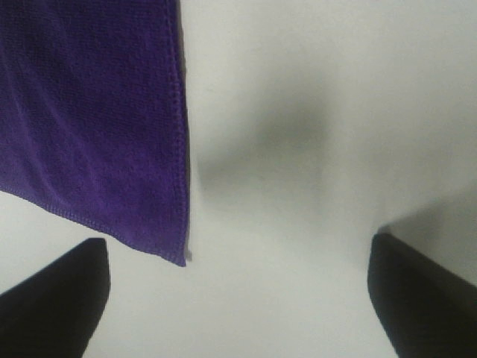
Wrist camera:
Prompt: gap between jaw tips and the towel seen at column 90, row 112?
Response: 8.6 centimeters

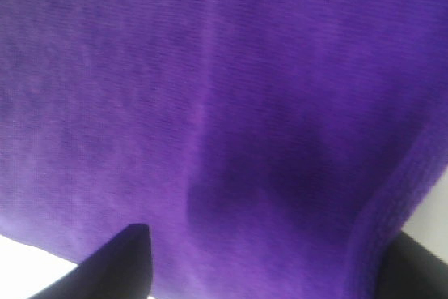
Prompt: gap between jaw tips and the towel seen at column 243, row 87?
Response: 4.8 centimeters

